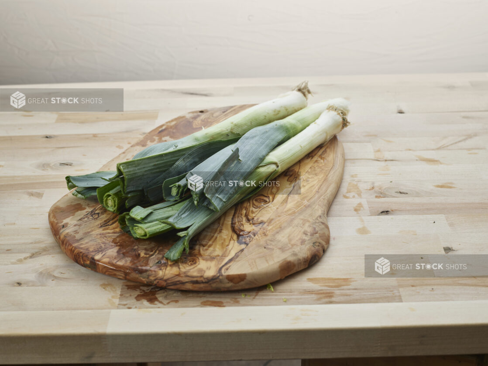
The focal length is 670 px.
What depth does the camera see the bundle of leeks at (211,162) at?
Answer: roughly 0.791 m
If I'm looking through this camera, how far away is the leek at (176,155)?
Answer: roughly 0.807 m
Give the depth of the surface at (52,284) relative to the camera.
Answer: roughly 0.747 m
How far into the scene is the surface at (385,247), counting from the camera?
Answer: roughly 0.786 m
